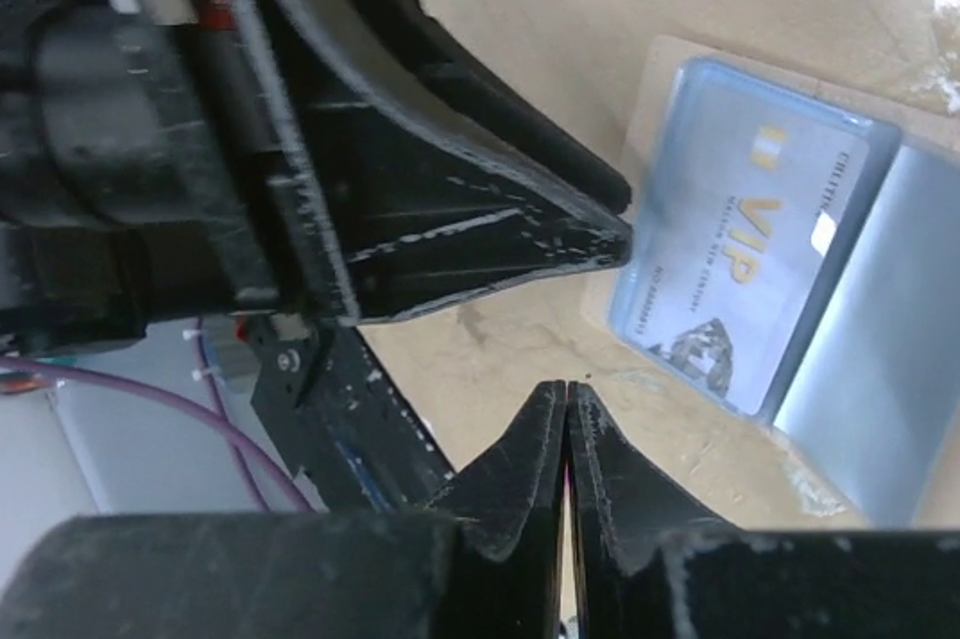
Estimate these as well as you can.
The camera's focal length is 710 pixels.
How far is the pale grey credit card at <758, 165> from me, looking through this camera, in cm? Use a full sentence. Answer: The estimated depth of the pale grey credit card at <758, 165> from the camera is 20 cm.
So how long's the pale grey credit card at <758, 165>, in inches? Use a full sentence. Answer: The object referred to as the pale grey credit card at <758, 165> is roughly 4 in long.
